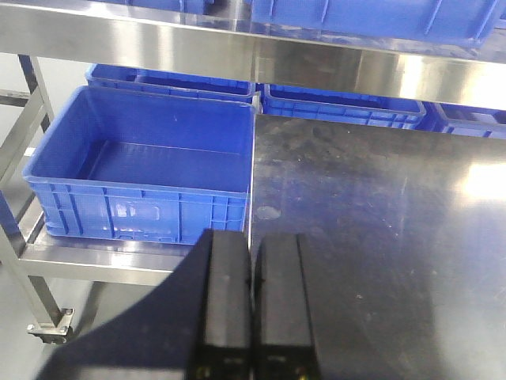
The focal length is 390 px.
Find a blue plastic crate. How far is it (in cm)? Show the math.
Location: (283, 100)
Edges: (263, 98), (423, 116)
Size in the image = √((423 − 263)² + (116 − 98)²) = 161 px
Real size ≈ 40.3 cm
Distance = focal length × real size ÷ size in the image = 390 × 40.3 ÷ 161 = 97.6 cm
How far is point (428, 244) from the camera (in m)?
0.38
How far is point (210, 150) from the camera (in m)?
1.08
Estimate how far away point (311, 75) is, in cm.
47.5
